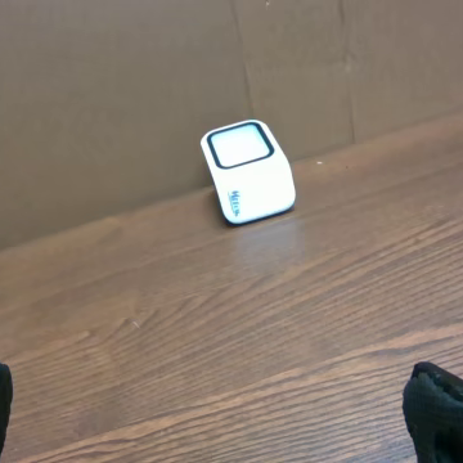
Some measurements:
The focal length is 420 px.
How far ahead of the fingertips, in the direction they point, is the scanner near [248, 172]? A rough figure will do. 391 millimetres
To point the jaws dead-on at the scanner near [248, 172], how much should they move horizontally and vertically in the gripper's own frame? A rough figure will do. Right by 52 millimetres and down by 78 millimetres
